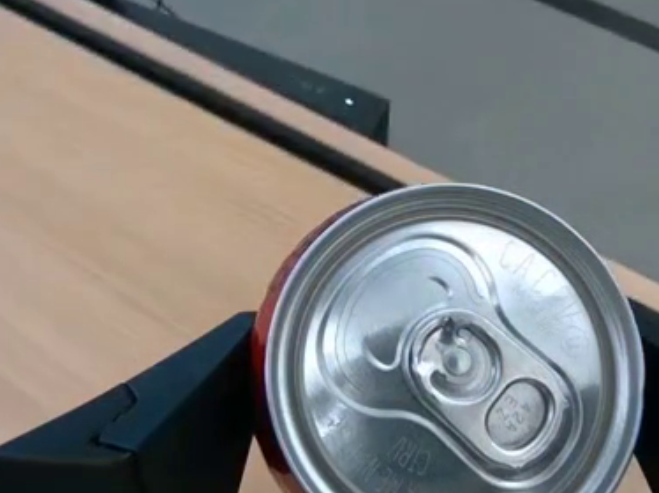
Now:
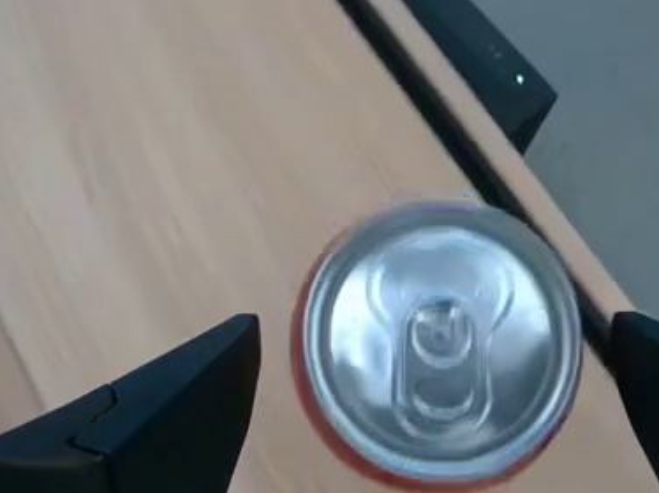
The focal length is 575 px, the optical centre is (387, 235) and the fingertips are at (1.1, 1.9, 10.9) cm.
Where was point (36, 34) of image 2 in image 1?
out of view
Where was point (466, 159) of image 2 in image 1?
[341, 170]
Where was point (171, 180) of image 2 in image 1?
[21, 317]
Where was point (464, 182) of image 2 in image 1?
[352, 188]
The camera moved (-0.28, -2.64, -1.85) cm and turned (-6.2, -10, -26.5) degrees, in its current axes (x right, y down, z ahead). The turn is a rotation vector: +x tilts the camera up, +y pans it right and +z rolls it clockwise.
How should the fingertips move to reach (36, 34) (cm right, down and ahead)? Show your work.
Match in image 1: out of view, so can't triangulate
Estimated depth ≈ 27.0 cm
Right of the camera ≈ -16.7 cm
Down from the camera ≈ -9.6 cm
Offset = (right, down, depth) - fingertips = (-16.7, -9.6, 27.0) - (1.1, 1.9, 10.9) = (-17.8, -11.5, 16.1) cm
Between the fingers? no
